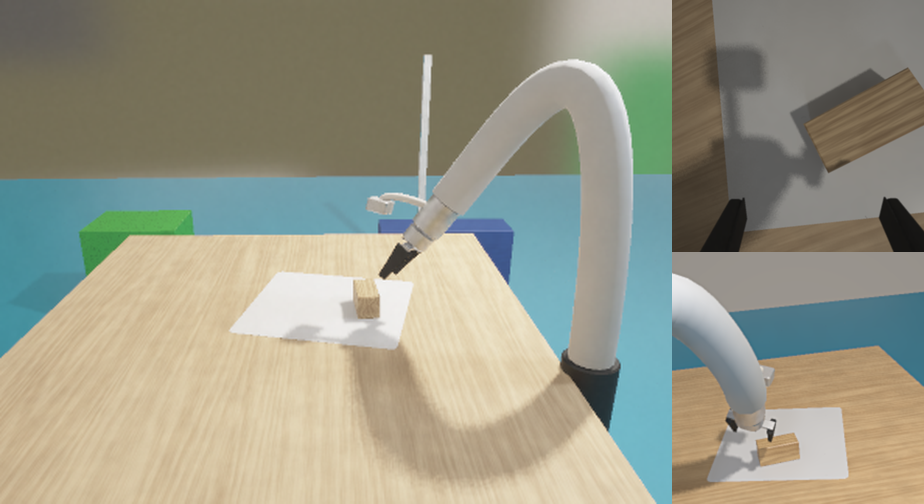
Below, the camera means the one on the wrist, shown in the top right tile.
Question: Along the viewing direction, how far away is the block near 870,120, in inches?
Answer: The block near 870,120 sits about 6.1 inches away.

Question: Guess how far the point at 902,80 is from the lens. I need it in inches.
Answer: That's 6.1 inches.

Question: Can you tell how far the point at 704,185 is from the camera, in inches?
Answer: The depth is 9.2 inches.

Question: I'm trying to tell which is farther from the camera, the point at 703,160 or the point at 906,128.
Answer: The point at 703,160, by depth.

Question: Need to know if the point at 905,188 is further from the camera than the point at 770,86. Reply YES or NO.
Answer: NO

